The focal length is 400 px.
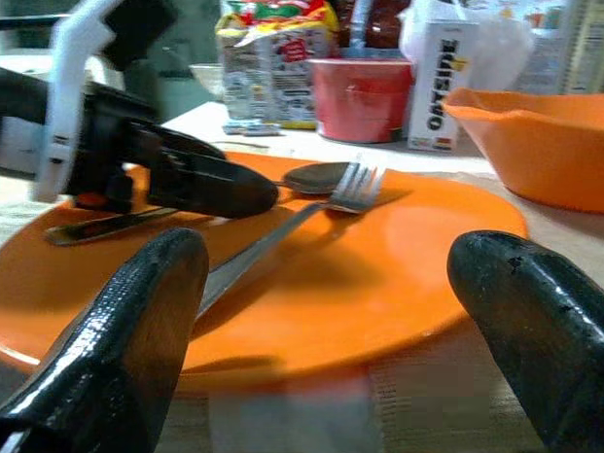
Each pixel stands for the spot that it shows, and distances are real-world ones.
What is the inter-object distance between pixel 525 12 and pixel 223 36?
0.336 meters

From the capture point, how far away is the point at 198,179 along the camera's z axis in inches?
7.57

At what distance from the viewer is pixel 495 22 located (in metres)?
0.356

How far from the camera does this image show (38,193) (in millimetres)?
167

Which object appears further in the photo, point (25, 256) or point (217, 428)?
point (25, 256)

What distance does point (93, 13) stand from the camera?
6.31 inches

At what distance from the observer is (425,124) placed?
37.9cm

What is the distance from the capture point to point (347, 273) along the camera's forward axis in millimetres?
158

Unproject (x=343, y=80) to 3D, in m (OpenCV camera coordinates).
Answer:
(0.042, -0.146, 0.387)

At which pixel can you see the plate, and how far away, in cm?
[379, 275], 15.5 cm

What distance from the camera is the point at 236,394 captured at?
0.106 meters

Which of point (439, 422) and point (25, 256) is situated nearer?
point (439, 422)

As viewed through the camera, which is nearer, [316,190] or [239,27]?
[316,190]

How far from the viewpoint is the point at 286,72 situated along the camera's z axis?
1.540 feet

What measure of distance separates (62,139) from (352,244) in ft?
0.430

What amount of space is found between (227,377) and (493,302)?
2.69 inches

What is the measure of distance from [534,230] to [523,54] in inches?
9.85

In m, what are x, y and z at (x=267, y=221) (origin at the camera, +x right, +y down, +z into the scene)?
(-0.018, -0.003, 0.209)
